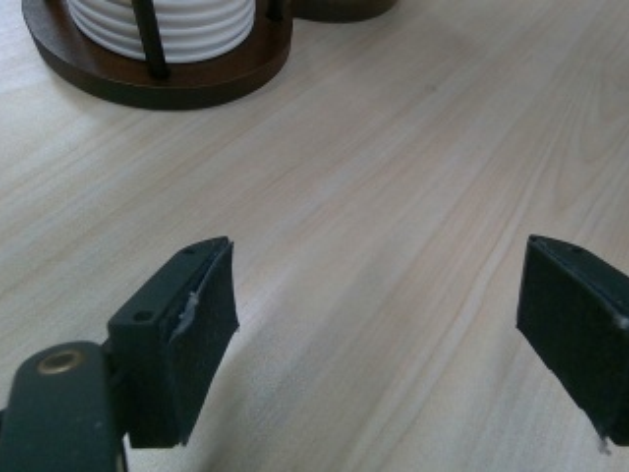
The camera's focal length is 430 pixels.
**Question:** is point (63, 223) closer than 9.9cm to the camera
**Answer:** nope

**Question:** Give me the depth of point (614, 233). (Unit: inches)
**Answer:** 6.9in

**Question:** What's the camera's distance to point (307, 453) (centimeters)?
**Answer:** 11.2cm

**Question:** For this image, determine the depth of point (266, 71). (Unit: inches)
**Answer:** 7.1in

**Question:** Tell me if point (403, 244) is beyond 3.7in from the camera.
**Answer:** yep

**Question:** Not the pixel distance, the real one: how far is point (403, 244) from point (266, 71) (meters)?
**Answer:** 0.094m

